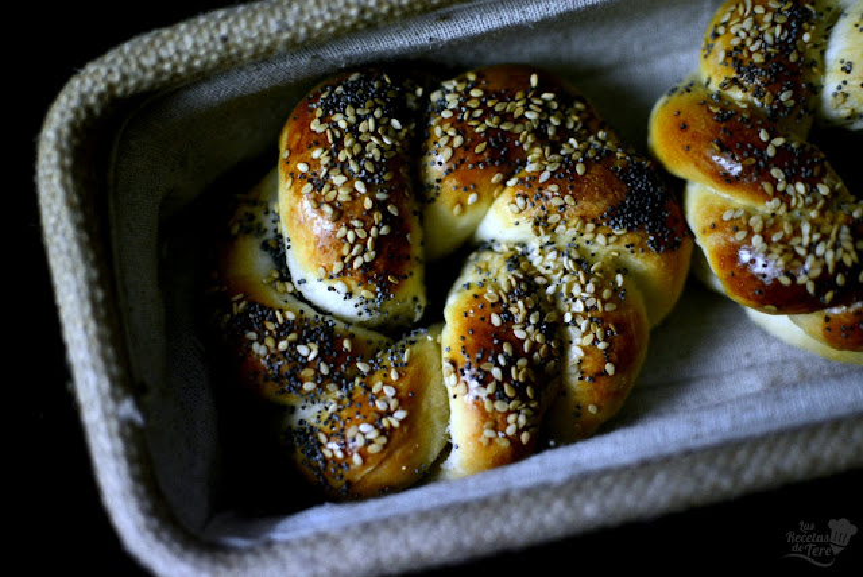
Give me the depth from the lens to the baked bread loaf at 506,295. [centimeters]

21.1 centimeters

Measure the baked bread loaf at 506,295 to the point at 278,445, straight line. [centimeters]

6.0 centimeters

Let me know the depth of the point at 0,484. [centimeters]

22.7 centimeters

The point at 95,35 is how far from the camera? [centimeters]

23.0 centimeters

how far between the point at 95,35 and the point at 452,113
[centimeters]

8.6 centimeters

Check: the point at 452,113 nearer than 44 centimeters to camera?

Yes

